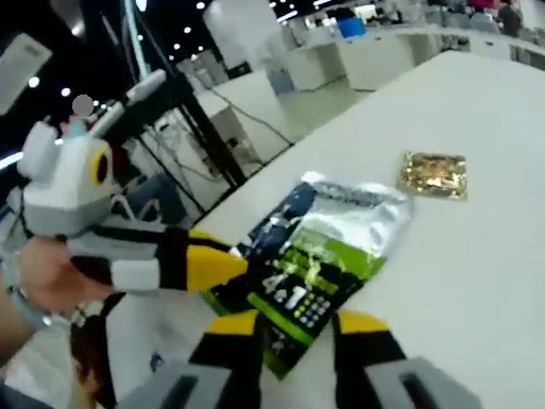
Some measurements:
Of the gold sachet @ [433, 171] and the spot at pixel [223, 397], the more remote from the camera is the gold sachet @ [433, 171].
The distance from the pouch @ [323, 258] to the gold sachet @ [433, 171] is 12.7 cm.
Comparing the spot at pixel [257, 102] and the pouch @ [323, 258], the more distant object is the spot at pixel [257, 102].
With the spot at pixel [421, 291] set to zero depth, the spot at pixel [186, 154] sits at 151.1 cm.
The z-distance from the camera to the spot at pixel [268, 291] is 14.9 cm.
The 3D distance between the spot at pixel [257, 102] and the spot at pixel [421, 291] comes to 192.9 cm.
